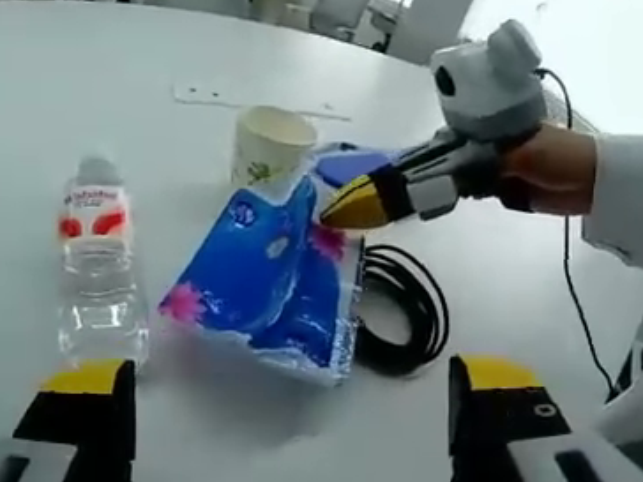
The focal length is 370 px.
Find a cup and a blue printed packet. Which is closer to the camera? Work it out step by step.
Cup: pixel (267, 159), depth ≈ 30.5 cm
Blue printed packet: pixel (267, 286), depth ≈ 20.8 cm
Compare the depths: 20.8 < 30.5
Closer: blue printed packet
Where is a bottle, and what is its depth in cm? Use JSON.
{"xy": [101, 325], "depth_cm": 17.4}
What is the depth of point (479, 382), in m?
0.088
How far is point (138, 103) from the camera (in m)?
0.433
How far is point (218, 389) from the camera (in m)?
0.201
